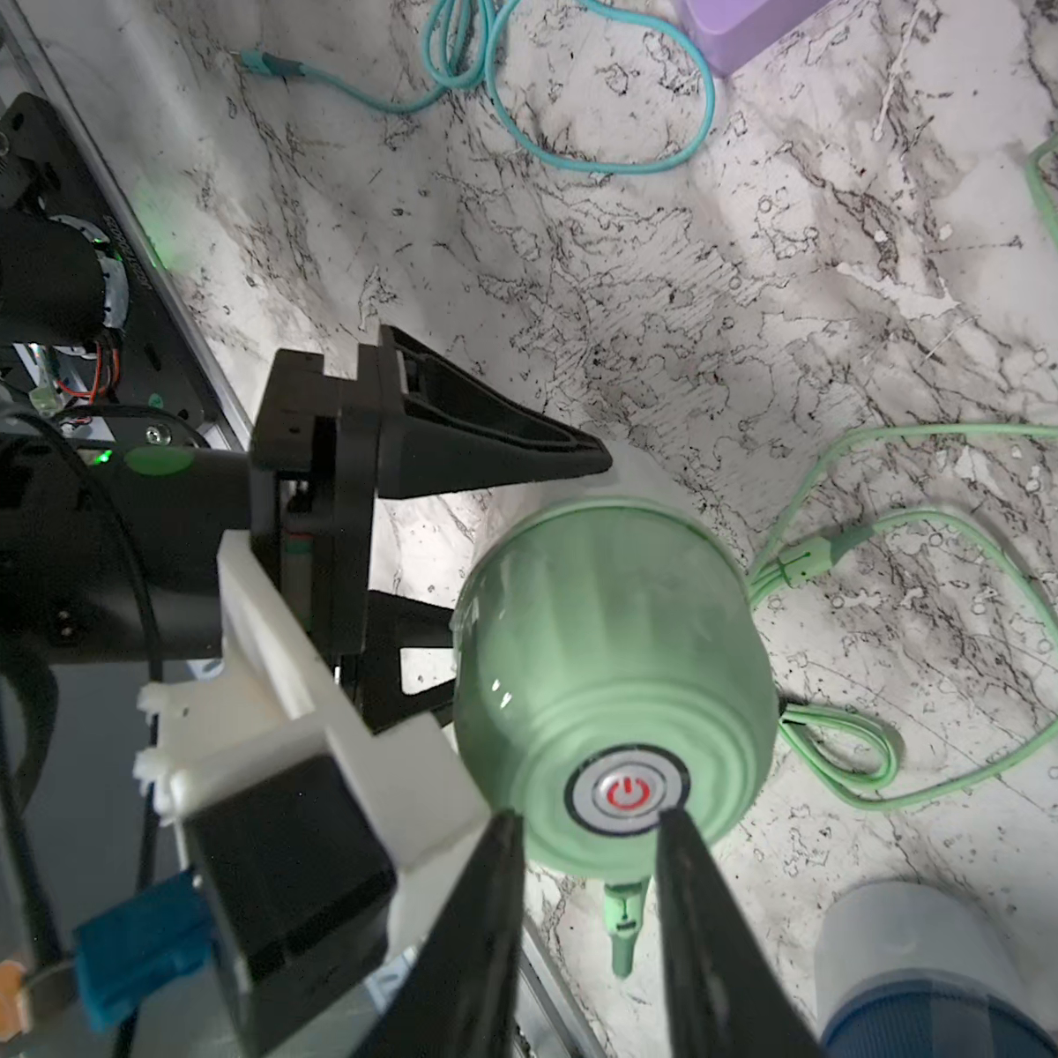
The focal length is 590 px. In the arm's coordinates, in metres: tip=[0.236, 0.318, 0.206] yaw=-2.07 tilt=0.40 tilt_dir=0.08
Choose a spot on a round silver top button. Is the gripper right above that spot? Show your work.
Round silver top button: at (627, 792)
Going straight down, the gripper lands at: (629, 746)
Error right in the image ≈ -0.001 m
Error up in the image ≈ -0.014 m
Image right, in the arm's axes = (cos(yaw), sin(yaw)) = (cos(-2.07), sin(-2.07)) = (-0.479, -0.878)
Image up, in the arm's axes = (-sin(yaw), cos(yaw)) = (0.878, -0.479)
Move = error right * image right + error up * image up = -0.001 * (-0.479, -0.878) + (-0.014) * (0.878, -0.479) = (-0.012, 0.008) m
New position = tip + move = (0.236, 0.318) + (-0.012, 0.008) = (0.224, 0.326) m
Length of the move = sqrt((-0.012)^2 + 0.008^2) = 0.014 m
Lined up (within 0.02 m)? 0.014 < 0.02, so yes
